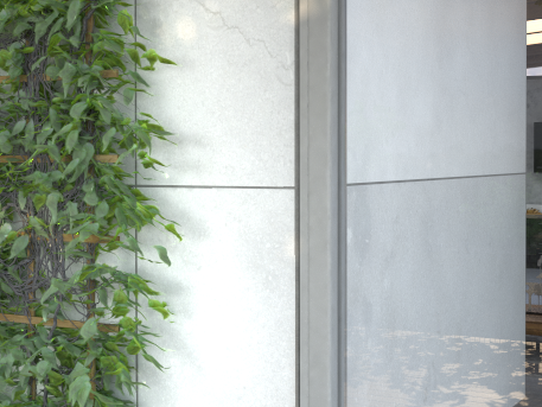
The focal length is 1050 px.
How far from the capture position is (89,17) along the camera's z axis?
2.65 meters

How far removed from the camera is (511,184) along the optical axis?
7.72 feet

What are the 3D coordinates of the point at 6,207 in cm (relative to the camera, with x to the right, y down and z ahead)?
(-72, 1, 281)

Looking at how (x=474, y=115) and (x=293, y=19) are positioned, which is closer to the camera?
(x=474, y=115)

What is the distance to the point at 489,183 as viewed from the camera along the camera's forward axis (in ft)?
7.79

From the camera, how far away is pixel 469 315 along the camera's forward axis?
241 centimetres

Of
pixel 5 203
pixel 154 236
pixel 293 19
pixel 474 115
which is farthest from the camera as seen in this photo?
pixel 5 203

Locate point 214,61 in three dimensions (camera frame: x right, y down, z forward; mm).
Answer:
(-145, -361, 2658)

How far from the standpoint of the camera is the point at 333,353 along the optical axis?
99.8 inches

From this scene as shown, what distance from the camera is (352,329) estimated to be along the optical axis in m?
2.54

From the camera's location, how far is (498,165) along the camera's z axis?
7.76 ft

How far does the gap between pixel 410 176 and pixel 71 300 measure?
3.01ft

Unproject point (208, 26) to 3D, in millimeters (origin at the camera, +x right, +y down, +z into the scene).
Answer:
(-160, -449, 2661)

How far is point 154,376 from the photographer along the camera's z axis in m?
2.78

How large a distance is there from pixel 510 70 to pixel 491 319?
1.80 ft

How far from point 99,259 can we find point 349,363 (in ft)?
2.47

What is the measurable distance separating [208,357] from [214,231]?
0.32 metres

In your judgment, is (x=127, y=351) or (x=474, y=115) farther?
(x=127, y=351)

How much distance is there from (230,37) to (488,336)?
95cm

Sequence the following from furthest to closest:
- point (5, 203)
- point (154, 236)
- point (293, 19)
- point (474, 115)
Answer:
point (5, 203)
point (154, 236)
point (293, 19)
point (474, 115)

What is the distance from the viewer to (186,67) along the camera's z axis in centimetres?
269

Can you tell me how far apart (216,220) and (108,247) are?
28 cm

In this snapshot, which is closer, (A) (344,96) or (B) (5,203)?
(A) (344,96)
